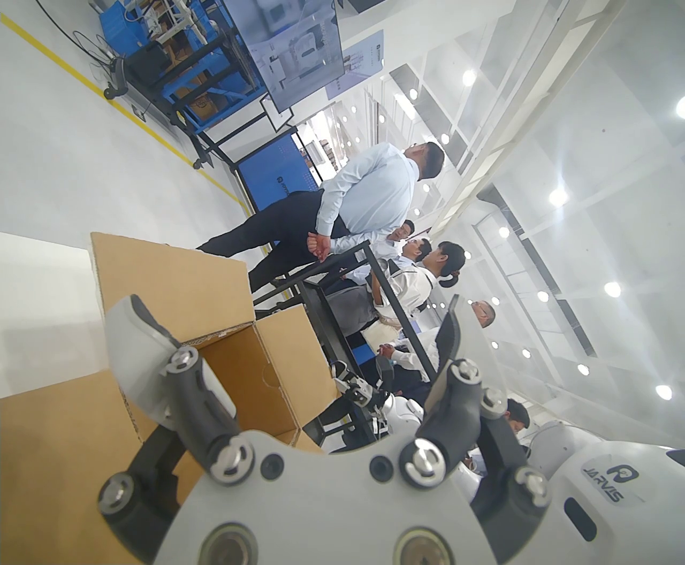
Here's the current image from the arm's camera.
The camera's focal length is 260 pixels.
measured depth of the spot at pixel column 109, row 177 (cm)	137
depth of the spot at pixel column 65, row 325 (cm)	33
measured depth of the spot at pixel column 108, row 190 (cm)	132
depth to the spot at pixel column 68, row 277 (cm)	36
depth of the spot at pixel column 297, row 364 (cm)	55
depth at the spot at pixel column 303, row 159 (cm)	340
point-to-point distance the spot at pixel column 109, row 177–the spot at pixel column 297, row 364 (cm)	162
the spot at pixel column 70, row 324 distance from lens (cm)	34
